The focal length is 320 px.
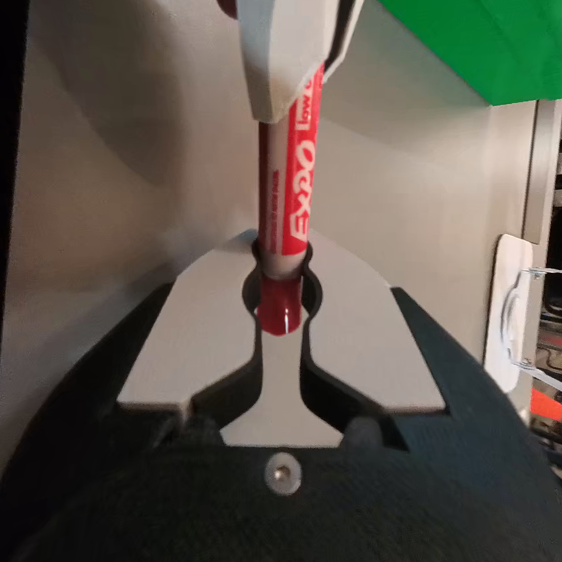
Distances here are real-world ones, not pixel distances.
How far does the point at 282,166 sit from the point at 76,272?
0.084 metres

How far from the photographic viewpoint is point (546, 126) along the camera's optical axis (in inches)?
19.73

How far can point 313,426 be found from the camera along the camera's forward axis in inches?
8.57

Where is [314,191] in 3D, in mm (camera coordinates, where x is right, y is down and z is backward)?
(20, -56, -188)

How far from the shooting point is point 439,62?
0.857 ft

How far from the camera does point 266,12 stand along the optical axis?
5.8cm

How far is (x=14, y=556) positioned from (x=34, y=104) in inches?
4.62

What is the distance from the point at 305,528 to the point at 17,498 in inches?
1.76

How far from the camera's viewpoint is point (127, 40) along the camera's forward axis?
0.114m

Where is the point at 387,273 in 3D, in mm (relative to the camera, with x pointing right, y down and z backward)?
(83, -8, -252)

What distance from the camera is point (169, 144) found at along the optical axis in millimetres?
130

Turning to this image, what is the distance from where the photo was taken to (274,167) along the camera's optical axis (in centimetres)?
9.2

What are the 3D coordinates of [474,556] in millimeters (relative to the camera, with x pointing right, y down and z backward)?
(26, 36, -47)

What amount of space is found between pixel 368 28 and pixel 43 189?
21.5 cm

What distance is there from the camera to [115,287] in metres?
0.127

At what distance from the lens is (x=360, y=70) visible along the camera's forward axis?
19.8 cm
